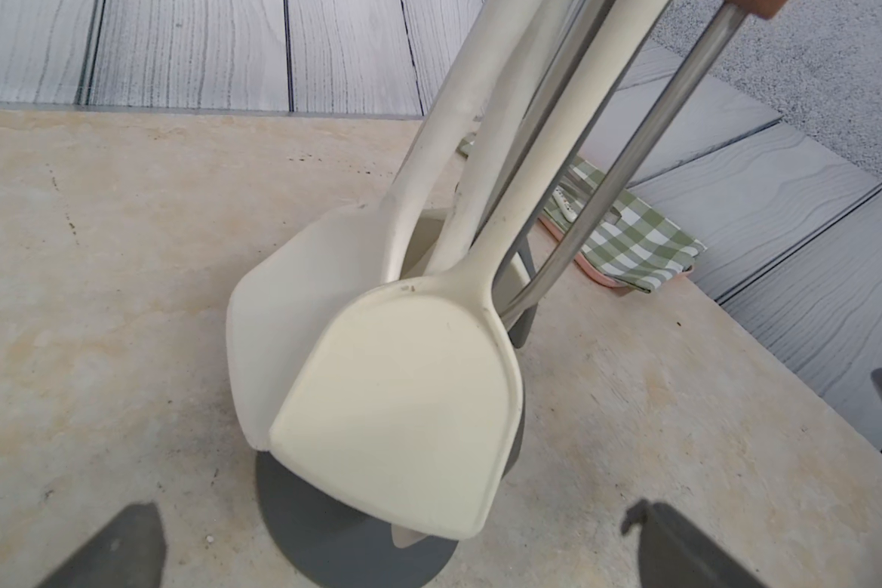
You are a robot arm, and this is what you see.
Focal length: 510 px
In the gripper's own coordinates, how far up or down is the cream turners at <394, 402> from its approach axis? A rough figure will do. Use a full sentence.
For the arm to point straight at the cream turners at <394, 402>, its up/down shift in the gripper's own frame is 6 cm down.
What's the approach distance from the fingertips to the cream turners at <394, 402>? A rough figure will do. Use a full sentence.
The gripper's remaining advance to be level with the cream turners at <394, 402> is 9 cm.
